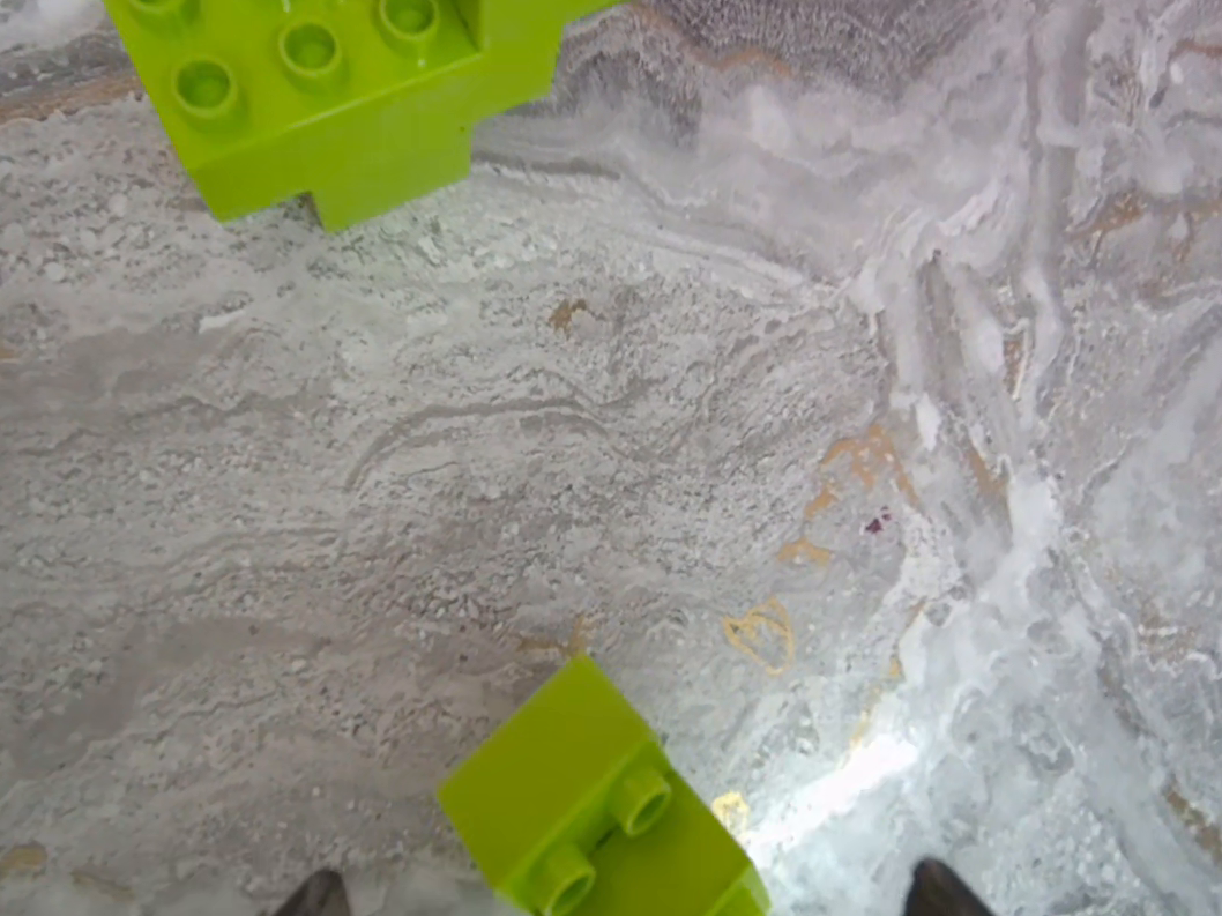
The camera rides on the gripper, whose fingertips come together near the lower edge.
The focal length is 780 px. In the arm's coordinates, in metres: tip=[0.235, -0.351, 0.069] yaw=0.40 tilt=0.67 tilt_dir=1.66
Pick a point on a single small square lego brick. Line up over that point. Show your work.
Single small square lego brick: pixel (608, 863)
Where the gripper would land: (592, 837)
Offset right in the image ≈ 0.003 m
Offset up in the image ≈ -0.005 m
Image right, in the arm's axes = (cos(yaw), sin(yaw)) = (cos(0.40), sin(0.40)) = (0.921, 0.389)
Image up, in the arm's axes = (-sin(yaw), cos(yaw)) = (-0.389, 0.921)
Move = offset right * image right + offset up * image up = 0.003 * (0.921, 0.389) + (-0.005) * (-0.389, 0.921) = (0.005, -0.003) m
Goal = tip + move = (0.235, -0.351) + (0.005, -0.003) = (0.240, -0.354) m
Length of the move = sqrt(0.005^2 + (-0.003)^2) = 0.006 m
Lined up already (within 0.02 m)? 0.006 < 0.02, so yes
